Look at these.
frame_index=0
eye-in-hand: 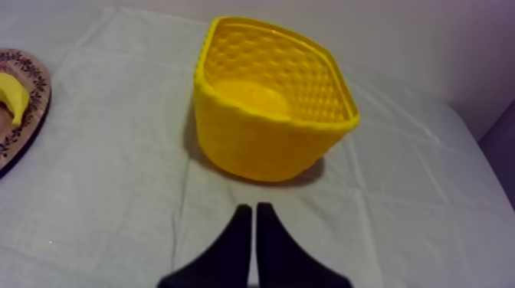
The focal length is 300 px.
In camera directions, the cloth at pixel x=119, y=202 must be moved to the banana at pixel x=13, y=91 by 0.165 meters to the left, 0.124 meters up and 0.003 meters back.
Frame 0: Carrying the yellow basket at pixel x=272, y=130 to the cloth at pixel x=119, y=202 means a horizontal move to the left in the frame.
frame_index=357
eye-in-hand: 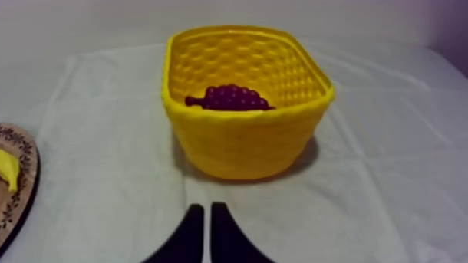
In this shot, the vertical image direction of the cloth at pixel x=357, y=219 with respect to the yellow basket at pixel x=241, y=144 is down.
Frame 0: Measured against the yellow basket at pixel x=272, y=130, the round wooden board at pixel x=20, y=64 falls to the left in the image.
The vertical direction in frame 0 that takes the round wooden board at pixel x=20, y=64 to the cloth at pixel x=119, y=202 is down.
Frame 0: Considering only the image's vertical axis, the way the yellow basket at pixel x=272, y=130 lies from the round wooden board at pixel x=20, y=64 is down.
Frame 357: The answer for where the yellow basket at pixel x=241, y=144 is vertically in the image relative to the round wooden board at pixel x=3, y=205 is up.
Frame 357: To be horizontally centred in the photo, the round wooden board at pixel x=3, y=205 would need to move right.
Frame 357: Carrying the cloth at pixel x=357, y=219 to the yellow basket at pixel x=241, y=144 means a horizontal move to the left in the frame.
